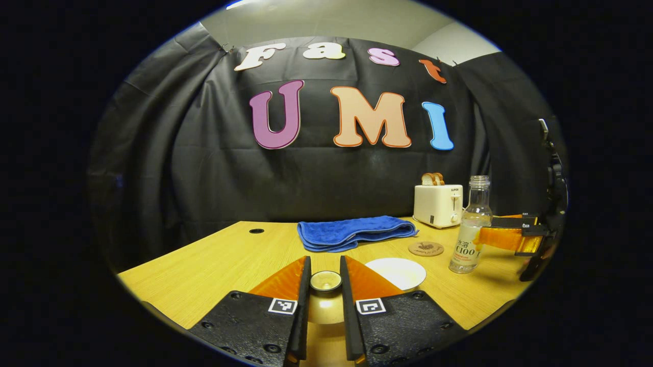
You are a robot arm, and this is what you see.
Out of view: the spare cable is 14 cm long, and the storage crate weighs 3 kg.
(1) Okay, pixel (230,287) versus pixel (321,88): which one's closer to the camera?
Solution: pixel (230,287)
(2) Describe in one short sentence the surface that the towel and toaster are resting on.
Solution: They are on a light wooden table in front of a black curtain.
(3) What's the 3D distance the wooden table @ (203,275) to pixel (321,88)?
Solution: roughly 33.2 inches
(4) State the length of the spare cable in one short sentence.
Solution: The spare cable is 14 cm long.
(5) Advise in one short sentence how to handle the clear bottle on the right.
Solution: Grip it gently but firmly around the body and keep it upright so it doesn't tip or break.
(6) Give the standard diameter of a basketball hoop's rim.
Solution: 18 inches (about 46 cm)
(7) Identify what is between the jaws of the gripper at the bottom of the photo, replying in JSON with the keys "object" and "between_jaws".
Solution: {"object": "container with a round, gold-coloured top", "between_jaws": true}
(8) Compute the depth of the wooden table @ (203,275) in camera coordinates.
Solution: roughly 7.8 inches
